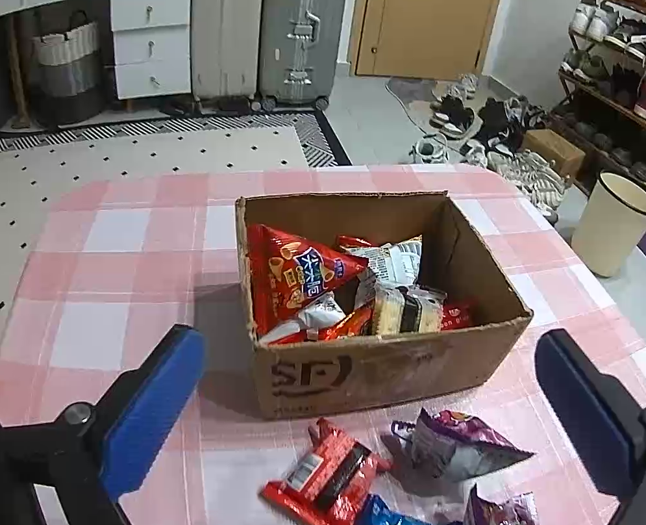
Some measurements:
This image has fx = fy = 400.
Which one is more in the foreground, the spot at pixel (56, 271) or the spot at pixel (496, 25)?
The spot at pixel (56, 271)

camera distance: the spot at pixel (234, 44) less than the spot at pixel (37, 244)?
No

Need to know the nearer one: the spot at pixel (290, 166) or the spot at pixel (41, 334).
The spot at pixel (41, 334)

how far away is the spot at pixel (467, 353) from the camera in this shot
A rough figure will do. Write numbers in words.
Twenty-eight centimetres

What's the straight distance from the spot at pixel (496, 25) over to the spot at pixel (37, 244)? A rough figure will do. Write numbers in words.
Two hundred seventy-nine centimetres

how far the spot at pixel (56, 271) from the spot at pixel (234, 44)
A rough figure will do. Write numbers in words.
One hundred forty-six centimetres

